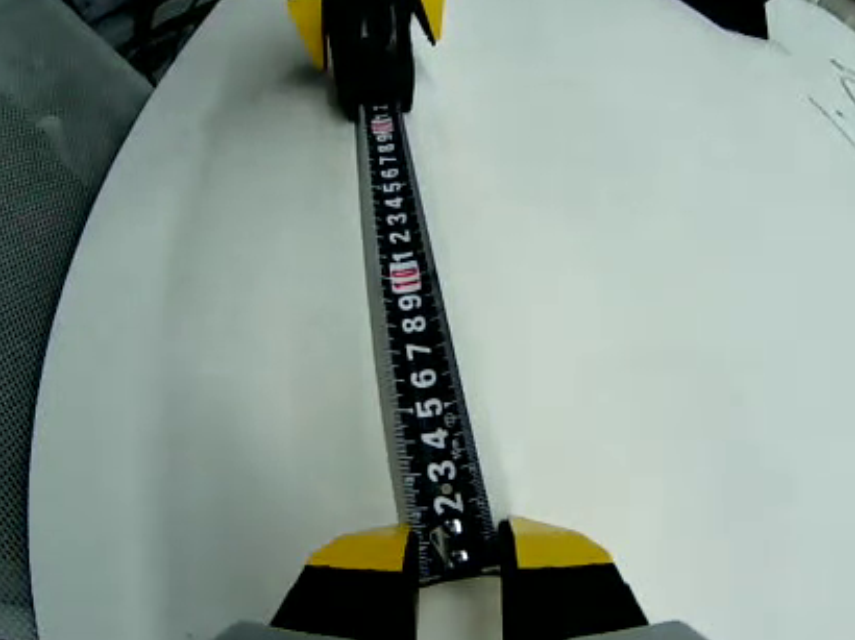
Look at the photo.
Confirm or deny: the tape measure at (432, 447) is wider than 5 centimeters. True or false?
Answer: False.
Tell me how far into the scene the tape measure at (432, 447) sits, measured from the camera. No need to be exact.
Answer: It's 13 centimeters away.
